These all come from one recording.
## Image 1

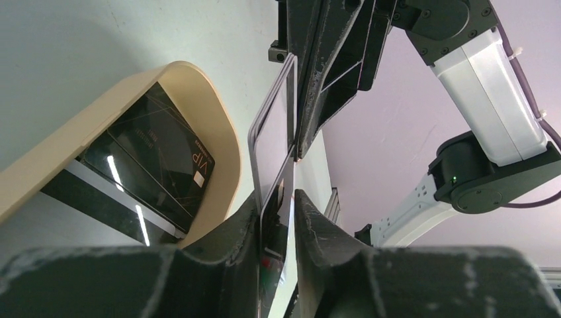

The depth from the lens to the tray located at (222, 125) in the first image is 22 cm.
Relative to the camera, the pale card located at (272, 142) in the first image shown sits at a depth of 11 cm.
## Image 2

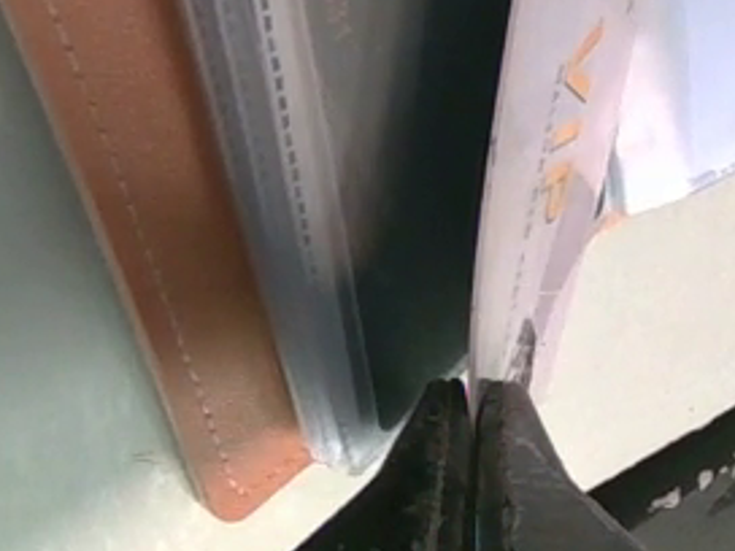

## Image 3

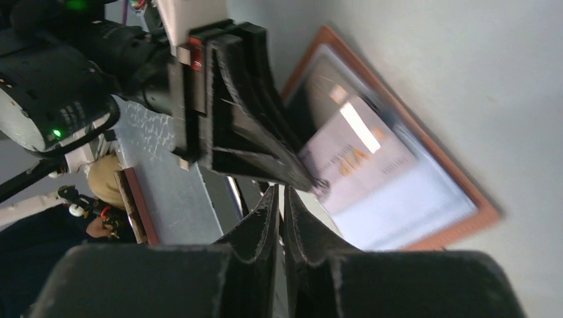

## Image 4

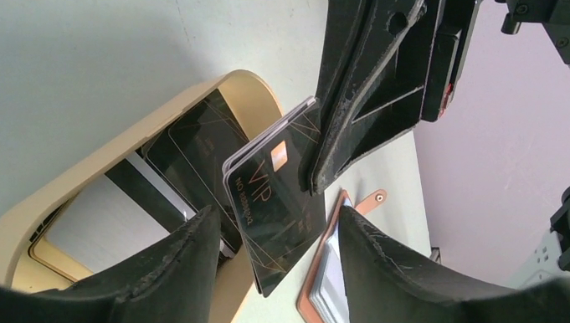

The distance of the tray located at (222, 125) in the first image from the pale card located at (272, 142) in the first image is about 12 cm.
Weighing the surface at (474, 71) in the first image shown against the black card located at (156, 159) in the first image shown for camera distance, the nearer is the black card located at (156, 159) in the first image shown.
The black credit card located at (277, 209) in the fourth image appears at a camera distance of 15 cm.
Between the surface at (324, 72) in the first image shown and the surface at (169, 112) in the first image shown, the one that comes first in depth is the surface at (324, 72) in the first image shown.
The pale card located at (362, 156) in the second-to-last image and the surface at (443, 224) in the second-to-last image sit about 6 cm from each other.
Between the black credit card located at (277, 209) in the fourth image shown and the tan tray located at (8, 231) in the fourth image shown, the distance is 10 cm.
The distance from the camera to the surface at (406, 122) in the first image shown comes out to 80 cm.
